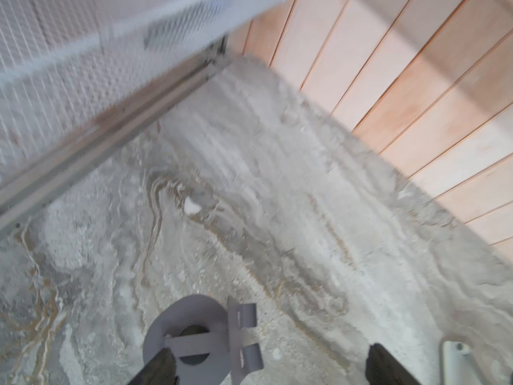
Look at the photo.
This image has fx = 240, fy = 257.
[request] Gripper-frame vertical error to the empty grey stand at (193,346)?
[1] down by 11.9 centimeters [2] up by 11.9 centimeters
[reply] [1] down by 11.9 centimeters
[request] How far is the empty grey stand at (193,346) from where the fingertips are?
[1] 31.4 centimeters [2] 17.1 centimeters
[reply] [2] 17.1 centimeters
